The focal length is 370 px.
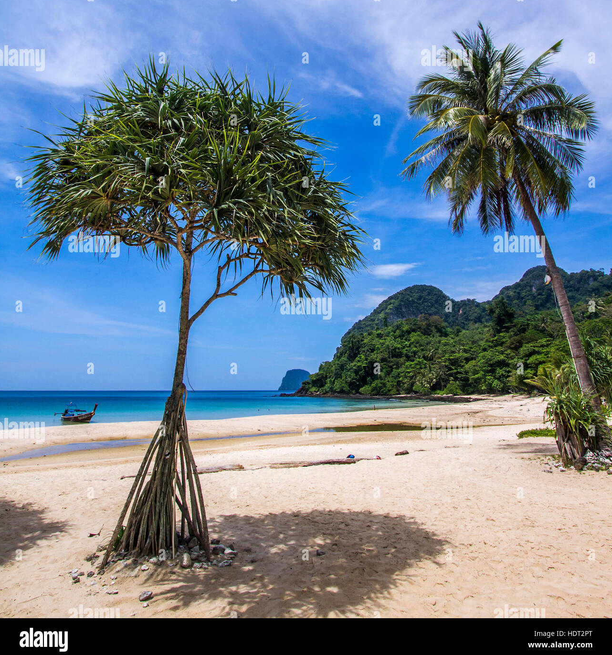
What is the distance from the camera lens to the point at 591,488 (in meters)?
7.14

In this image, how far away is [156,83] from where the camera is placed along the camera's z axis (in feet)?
15.8

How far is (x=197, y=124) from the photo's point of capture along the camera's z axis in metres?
4.24

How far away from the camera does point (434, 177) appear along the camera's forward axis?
495 inches

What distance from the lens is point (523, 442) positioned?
12.9 metres

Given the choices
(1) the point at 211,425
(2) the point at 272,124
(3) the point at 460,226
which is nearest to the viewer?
(2) the point at 272,124

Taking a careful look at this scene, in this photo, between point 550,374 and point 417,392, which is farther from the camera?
point 417,392

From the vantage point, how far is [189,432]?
71.2ft

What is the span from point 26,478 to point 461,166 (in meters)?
14.8

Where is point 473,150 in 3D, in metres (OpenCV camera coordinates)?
(5.10, -5.38, 11.45)

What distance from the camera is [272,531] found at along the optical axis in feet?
17.8

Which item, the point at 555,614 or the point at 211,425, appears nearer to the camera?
the point at 555,614

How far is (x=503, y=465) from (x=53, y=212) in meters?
10.6

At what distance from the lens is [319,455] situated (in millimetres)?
12683

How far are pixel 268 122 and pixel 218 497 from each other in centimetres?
652

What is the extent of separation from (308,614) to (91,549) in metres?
3.13

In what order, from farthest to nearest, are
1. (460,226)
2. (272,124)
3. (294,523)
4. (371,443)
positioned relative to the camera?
(371,443) > (460,226) > (294,523) > (272,124)

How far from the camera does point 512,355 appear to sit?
54981 millimetres

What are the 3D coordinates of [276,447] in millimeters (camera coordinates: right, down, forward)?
(-1267, 5093, 15906)

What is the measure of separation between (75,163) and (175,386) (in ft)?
10.1

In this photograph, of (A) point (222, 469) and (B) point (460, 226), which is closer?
(A) point (222, 469)

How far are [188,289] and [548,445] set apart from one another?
12.1 m

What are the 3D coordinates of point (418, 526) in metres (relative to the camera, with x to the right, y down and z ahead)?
(1.67, 2.95, 5.54)
